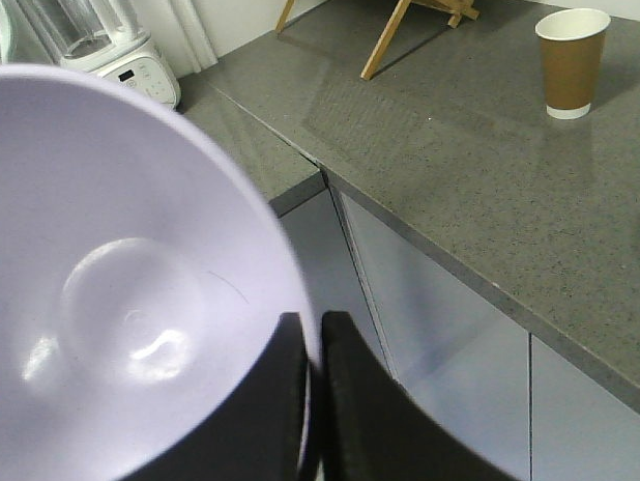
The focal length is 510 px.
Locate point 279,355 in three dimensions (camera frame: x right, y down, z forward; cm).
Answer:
(-0.7, 2.1, 9.5)

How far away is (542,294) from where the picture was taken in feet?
1.80

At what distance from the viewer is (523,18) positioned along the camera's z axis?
100.5 cm

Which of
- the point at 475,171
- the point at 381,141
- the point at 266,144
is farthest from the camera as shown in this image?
the point at 266,144

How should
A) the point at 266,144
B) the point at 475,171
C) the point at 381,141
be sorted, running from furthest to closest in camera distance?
the point at 266,144 > the point at 381,141 > the point at 475,171

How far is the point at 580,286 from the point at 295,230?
46.7 centimetres

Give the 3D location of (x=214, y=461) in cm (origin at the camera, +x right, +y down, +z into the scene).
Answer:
(-1.3, 2.7, 6.3)

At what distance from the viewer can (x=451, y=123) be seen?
0.82 m

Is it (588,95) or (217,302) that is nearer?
(217,302)

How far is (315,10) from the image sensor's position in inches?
53.44

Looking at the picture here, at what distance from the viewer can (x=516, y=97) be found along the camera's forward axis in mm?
818

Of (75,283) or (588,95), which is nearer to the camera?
(75,283)

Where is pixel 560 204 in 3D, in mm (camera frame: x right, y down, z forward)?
(294, -44, 632)

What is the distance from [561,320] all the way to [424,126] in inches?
16.23

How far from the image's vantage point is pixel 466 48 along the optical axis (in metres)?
0.98

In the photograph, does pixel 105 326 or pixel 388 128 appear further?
pixel 388 128

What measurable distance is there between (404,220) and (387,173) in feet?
0.36

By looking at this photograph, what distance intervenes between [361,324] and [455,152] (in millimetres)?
499

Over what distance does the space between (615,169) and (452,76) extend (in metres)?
0.37

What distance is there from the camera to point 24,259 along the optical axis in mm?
159

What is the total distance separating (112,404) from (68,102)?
0.10m

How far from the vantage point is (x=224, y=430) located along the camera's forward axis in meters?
0.07

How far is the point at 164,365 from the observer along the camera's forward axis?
17.1cm
